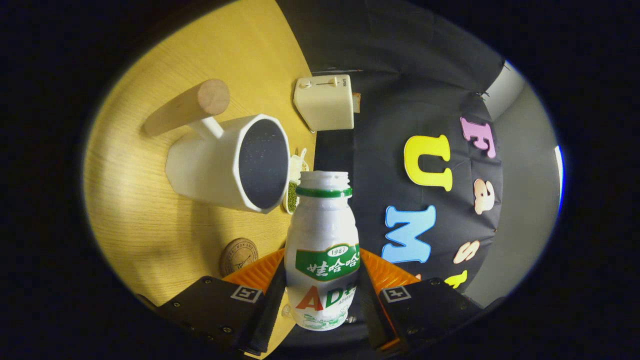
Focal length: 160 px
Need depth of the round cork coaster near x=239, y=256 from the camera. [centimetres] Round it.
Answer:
19 centimetres, roughly.
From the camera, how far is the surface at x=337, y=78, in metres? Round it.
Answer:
About 0.32 metres from the camera.
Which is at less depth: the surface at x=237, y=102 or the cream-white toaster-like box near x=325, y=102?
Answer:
Going with the surface at x=237, y=102.
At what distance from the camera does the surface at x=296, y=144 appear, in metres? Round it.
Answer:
I'd say 0.43 metres.
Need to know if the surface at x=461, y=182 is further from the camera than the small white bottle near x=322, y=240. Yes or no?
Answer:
Yes
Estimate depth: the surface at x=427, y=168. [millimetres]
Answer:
635 millimetres.
